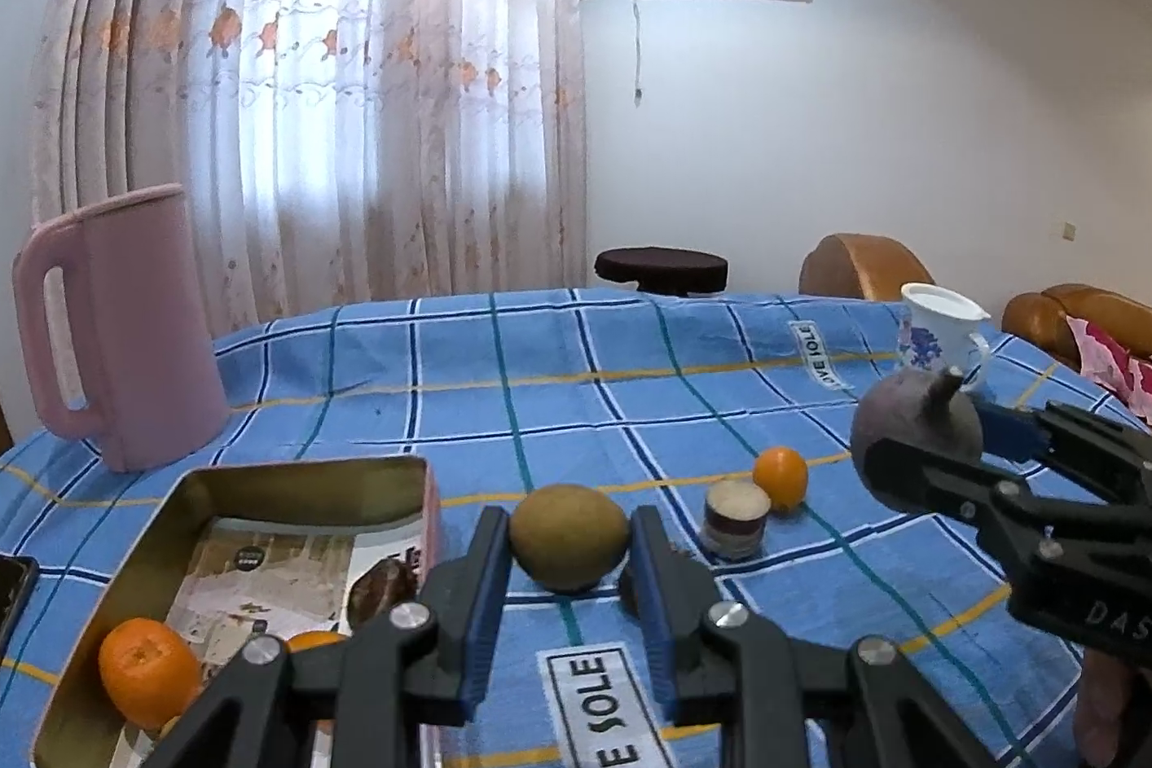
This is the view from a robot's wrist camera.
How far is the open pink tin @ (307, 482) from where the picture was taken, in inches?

9 inches

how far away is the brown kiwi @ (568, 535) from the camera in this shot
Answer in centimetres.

11 centimetres

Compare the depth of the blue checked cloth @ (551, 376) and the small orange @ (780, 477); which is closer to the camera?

The small orange

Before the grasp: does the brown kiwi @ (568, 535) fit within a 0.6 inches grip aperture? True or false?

False

